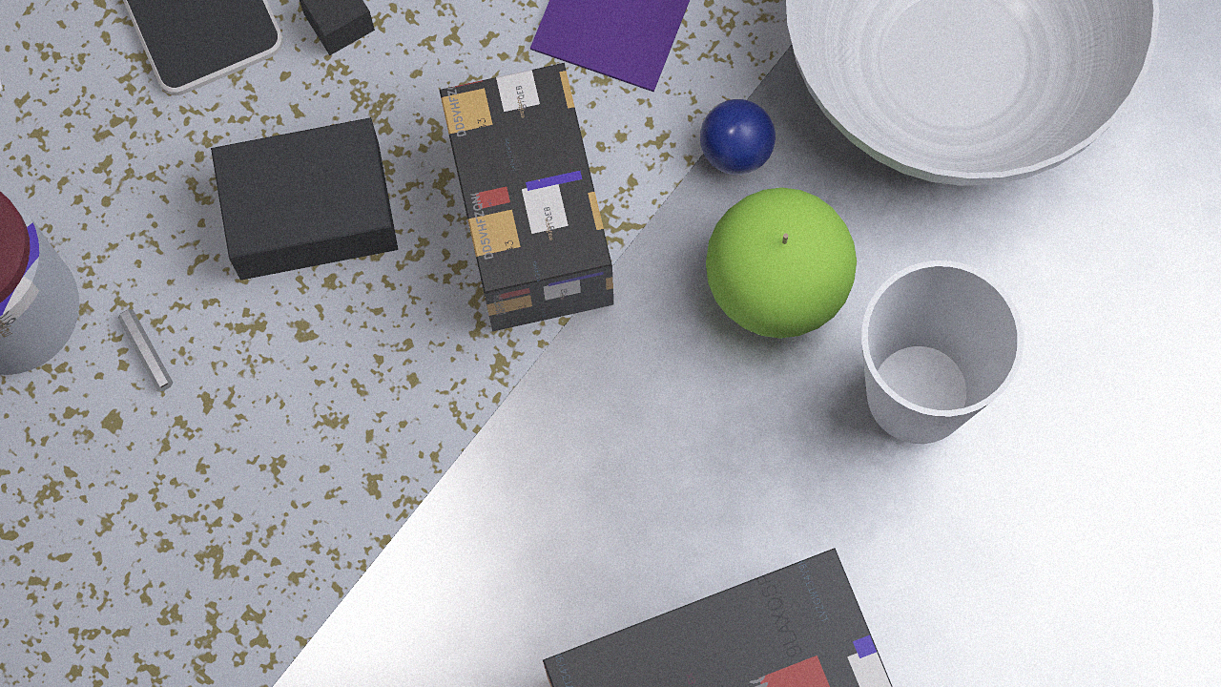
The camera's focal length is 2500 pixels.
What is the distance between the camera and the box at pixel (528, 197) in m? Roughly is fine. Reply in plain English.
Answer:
In this image, the depth of the box at pixel (528, 197) is roughly 1.3 m.
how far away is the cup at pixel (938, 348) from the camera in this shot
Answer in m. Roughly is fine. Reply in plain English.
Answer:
Measured from the camera, the cup at pixel (938, 348) is 1.3 m away.
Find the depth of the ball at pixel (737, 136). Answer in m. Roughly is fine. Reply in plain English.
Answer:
The image puts the ball at pixel (737, 136) at a depth of 1.3 m.
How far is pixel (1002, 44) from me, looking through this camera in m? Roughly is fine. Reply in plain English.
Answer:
The z-distance from the camera to pixel (1002, 44) is 1.4 m.
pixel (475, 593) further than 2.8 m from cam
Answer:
no
